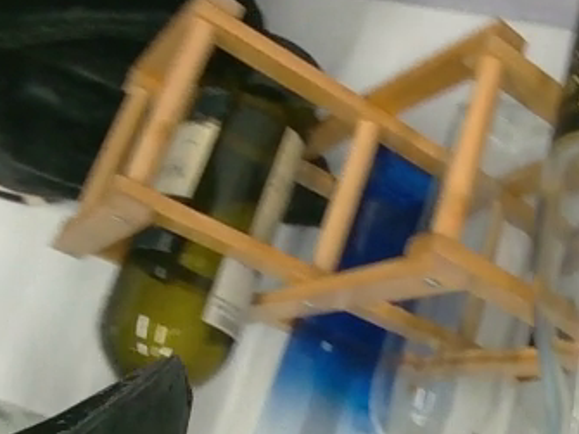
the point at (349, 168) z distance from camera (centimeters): 42.6
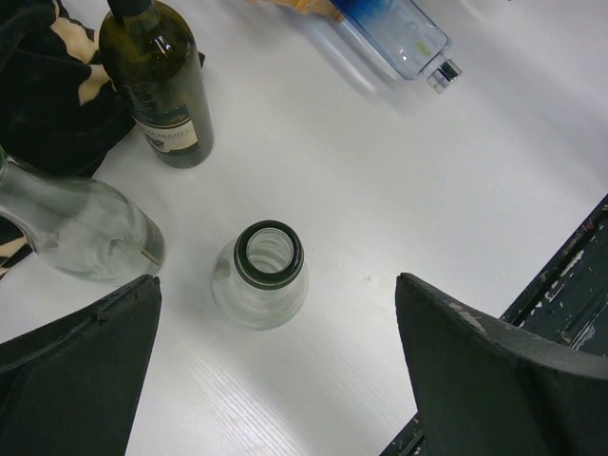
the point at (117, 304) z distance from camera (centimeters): 10.8
